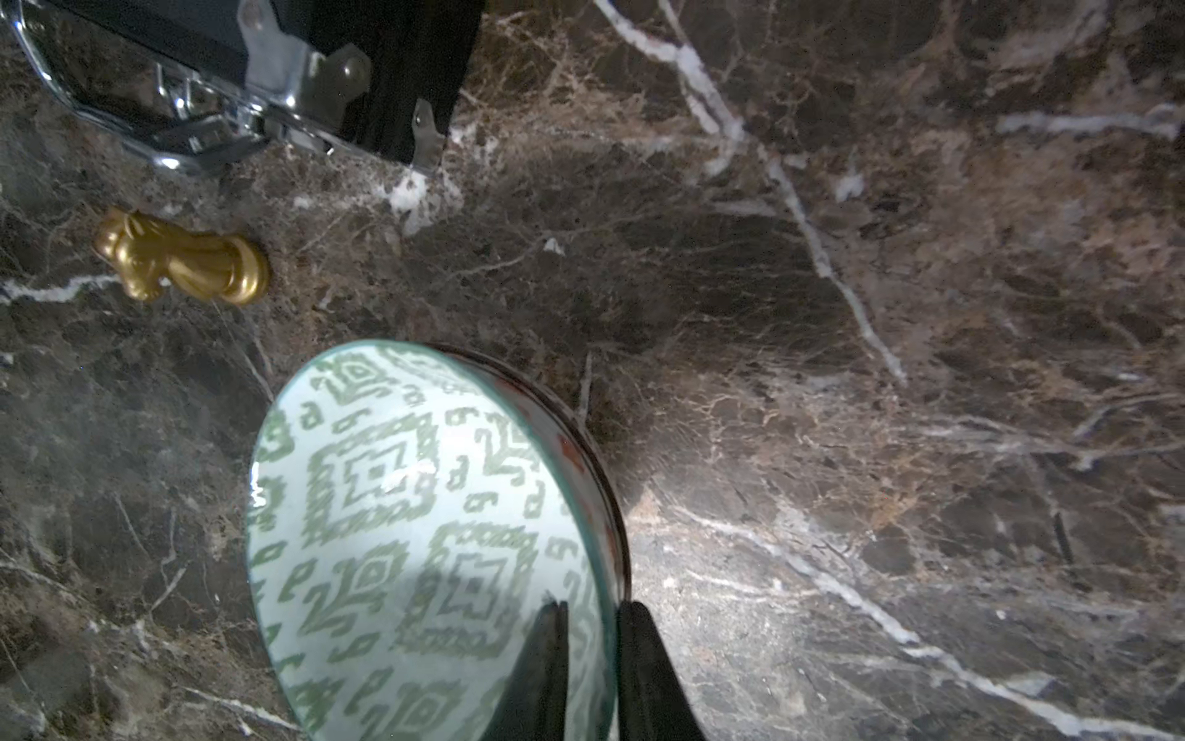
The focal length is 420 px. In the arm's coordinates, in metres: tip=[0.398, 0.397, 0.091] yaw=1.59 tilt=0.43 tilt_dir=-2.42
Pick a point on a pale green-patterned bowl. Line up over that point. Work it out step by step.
Pale green-patterned bowl: pixel (426, 520)
Where the gripper would land: (642, 492)
Error right in the image ≈ -0.069 m
Error up in the image ≈ -0.002 m
Image right, in the arm's axes = (cos(yaw), sin(yaw)) = (cos(1.59), sin(1.59)) = (-0.019, 1.000)
Image up, in the arm's axes = (-sin(yaw), cos(yaw)) = (-1.000, -0.019)
Move = error right × image right + error up × image up = -0.069 × (-0.019, 1.000) + (-0.002) × (-1.000, -0.019) = (0.003, -0.069) m
Goal = tip + move = (0.398, 0.397) + (0.003, -0.069) = (0.401, 0.328) m
Distance to move = √(0.003² + (-0.069)²) = 0.069 m
Lined up before the move (within 0.02 m)? 0.069 ≥ 0.02, so no
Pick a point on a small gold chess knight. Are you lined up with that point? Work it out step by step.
Small gold chess knight: pixel (216, 266)
Where the gripper would land: (642, 492)
Error right in the image ≈ -0.175 m
Error up in the image ≈ 0.083 m
Image right, in the arm's axes = (cos(yaw), sin(yaw)) = (cos(1.59), sin(1.59)) = (-0.019, 1.000)
Image up, in the arm's axes = (-sin(yaw), cos(yaw)) = (-1.000, -0.019)
Move = error right × image right + error up × image up = -0.175 × (-0.019, 1.000) + 0.083 × (-1.000, -0.019) = (-0.080, -0.177) m
Goal = tip + move = (0.398, 0.397) + (-0.080, -0.177) = (0.318, 0.220) m
Distance to move = √((-0.080)² + (-0.177)²) = 0.194 m
Lined up (within 0.02 m)? 0.194 ≥ 0.02, so no
